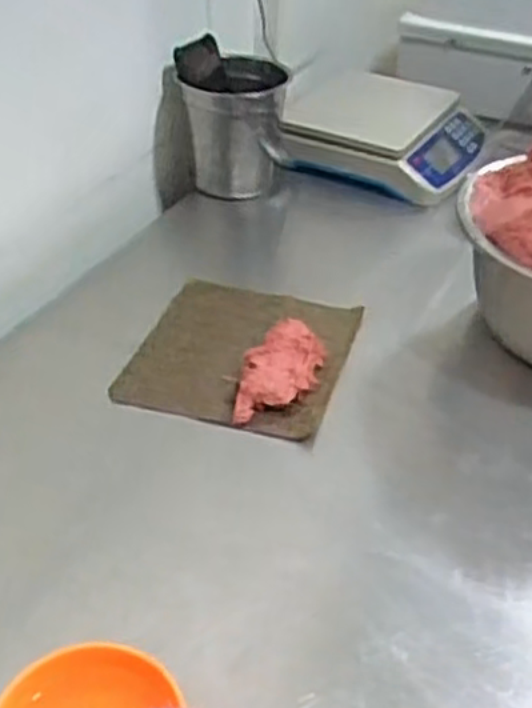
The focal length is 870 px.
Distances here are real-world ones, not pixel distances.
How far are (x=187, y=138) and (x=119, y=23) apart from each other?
0.143 meters

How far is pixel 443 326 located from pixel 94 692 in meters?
0.499

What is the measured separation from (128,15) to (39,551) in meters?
0.596

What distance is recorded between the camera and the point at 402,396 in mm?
749

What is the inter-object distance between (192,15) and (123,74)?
0.137 metres

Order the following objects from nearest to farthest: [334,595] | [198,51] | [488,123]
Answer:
[334,595] → [198,51] → [488,123]

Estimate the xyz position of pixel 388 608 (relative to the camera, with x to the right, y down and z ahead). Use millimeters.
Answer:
(83, 172, 587)

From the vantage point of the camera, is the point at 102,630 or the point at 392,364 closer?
the point at 102,630

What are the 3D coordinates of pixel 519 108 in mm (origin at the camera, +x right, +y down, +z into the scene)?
(387, -374, 1349)

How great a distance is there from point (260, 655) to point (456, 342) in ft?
1.269

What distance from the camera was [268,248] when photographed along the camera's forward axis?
96.4 cm

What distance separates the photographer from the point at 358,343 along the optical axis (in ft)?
2.636

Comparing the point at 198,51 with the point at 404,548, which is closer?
the point at 404,548

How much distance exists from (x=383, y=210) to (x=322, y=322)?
0.261m

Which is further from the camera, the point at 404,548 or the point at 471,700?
the point at 404,548

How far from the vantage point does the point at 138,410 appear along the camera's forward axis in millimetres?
742

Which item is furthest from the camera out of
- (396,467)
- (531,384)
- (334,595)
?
(531,384)

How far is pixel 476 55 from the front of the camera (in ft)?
4.433

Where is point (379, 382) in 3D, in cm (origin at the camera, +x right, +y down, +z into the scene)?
(9.8, 2.4, 75.6)

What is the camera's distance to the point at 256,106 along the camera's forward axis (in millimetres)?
975

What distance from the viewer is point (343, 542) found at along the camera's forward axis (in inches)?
25.06

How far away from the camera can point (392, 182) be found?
1072 millimetres

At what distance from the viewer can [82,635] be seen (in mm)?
573
